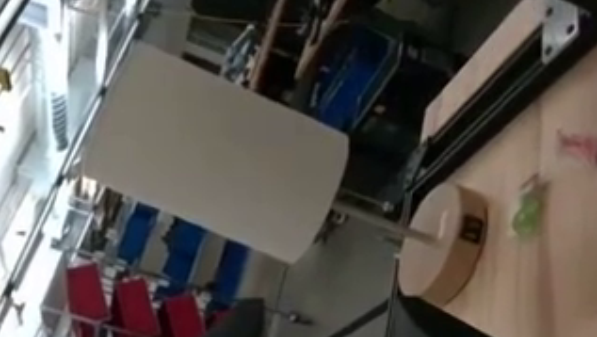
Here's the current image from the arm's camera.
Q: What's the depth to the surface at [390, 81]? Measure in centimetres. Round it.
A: ~260 centimetres
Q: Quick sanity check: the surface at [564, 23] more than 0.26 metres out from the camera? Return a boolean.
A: True
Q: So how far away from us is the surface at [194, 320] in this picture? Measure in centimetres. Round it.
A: ~380 centimetres
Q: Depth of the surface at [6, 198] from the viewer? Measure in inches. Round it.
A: ~192 inches
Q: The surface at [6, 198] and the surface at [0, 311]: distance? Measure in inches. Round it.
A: ~37 inches
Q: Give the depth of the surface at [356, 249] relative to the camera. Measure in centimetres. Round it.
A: ~376 centimetres
